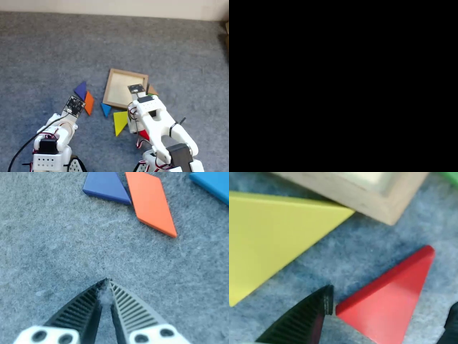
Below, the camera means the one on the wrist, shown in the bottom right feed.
How far apart, point to point, are pixel 262,279 and the red triangle located at 386,298?
(A) 1.8 inches
(B) 2.7 inches
B

From the camera, how far is the red triangle located at 386,298?
(A) 8.9 inches
(B) 4.1 inches
B

Q: distance between pixel 265,206 and pixel 283,232?
(A) 0.9 inches
(B) 0.5 inches
(C) 1.5 inches
B

Could you tell me how far apart pixel 230,296 and pixel 354,215 really are?
(A) 3.3 inches
(B) 6.5 inches
A

distance camera pixel 230,296
(A) 2.0 inches
(B) 8.4 inches
(C) 17.3 inches
(D) 4.1 inches
D

